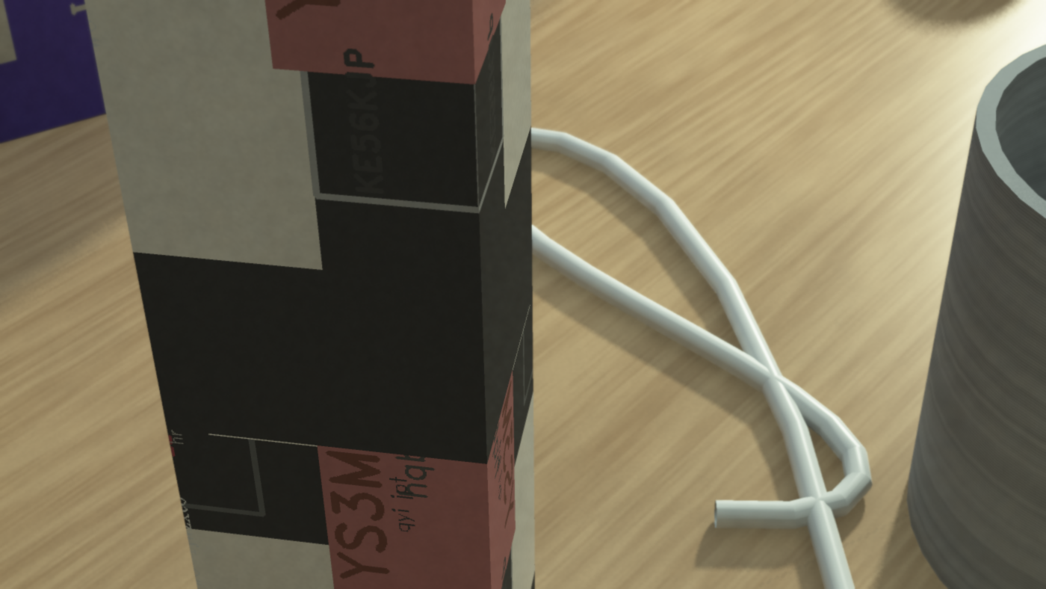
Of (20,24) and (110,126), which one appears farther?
(20,24)

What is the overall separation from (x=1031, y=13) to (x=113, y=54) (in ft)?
1.099

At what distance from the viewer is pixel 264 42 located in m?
0.183

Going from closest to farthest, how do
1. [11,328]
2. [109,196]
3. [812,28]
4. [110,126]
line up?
[110,126] → [11,328] → [109,196] → [812,28]

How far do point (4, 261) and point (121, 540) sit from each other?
0.097 meters

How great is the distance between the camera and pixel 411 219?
194 millimetres

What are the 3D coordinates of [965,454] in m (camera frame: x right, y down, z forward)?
(0.074, 0.027, 0.272)

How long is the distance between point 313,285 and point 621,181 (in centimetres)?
19.2

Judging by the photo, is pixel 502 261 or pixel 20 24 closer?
pixel 502 261

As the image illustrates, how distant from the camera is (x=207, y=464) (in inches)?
8.89

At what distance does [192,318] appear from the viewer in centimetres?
21.0

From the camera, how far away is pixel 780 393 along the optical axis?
32.3 cm

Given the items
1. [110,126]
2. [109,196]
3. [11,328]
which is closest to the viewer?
[110,126]

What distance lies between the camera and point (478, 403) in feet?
0.691

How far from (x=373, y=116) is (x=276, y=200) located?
1.8 centimetres

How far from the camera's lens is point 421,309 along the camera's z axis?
0.203m

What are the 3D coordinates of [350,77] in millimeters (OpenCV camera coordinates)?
(-20, -24, 184)

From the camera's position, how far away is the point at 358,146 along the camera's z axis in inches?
7.45

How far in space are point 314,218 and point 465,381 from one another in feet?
0.097

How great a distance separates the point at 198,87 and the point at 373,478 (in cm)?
6.2

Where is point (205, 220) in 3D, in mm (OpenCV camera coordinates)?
(-39, -9, 200)

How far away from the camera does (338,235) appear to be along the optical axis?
0.649 feet

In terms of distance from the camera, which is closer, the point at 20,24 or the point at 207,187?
the point at 207,187
